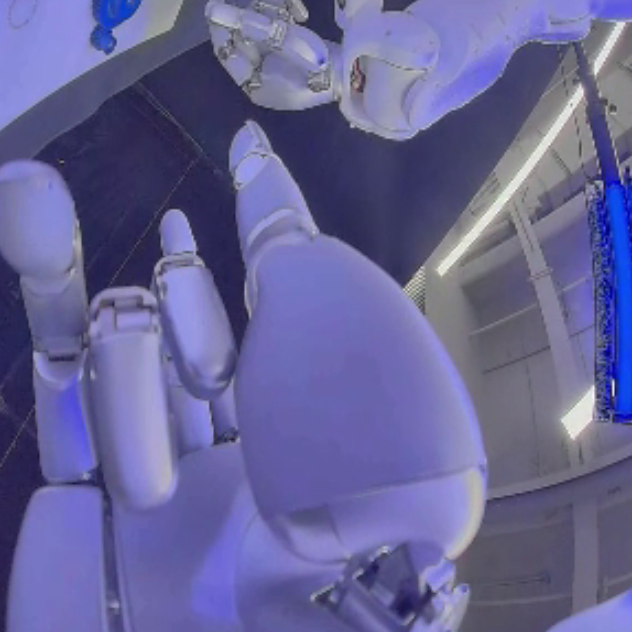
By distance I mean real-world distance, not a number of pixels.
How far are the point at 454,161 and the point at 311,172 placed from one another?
2.014 feet

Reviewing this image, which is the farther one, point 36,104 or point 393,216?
point 393,216

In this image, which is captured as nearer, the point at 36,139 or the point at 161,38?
the point at 36,139

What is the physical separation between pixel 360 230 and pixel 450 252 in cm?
140.7

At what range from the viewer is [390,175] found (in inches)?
43.88

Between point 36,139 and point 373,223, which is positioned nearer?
point 36,139

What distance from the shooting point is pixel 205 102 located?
857 mm

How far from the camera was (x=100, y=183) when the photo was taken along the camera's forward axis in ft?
2.145

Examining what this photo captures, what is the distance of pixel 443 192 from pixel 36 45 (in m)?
1.348

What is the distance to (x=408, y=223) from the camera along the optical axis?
1253 mm

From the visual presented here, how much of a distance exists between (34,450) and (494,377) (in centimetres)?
329.5

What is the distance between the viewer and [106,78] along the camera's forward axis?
242 mm

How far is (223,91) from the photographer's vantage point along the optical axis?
848 mm

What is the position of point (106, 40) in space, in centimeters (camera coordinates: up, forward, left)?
(19.7, 17.2, 18.4)

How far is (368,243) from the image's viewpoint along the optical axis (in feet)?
4.212

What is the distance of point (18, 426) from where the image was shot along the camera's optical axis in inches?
17.22

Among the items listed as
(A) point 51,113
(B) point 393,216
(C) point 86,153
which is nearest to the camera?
(A) point 51,113

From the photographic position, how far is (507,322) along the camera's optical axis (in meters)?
2.635

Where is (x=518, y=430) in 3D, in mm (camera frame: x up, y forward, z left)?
(-862, 2347, -1835)

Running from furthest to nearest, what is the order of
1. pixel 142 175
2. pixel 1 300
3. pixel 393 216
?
1. pixel 393 216
2. pixel 142 175
3. pixel 1 300

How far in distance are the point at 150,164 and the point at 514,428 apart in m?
3.076

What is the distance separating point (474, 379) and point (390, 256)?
1.951 m

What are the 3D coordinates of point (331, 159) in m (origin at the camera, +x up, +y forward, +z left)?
(0.465, 1.049, -0.068)
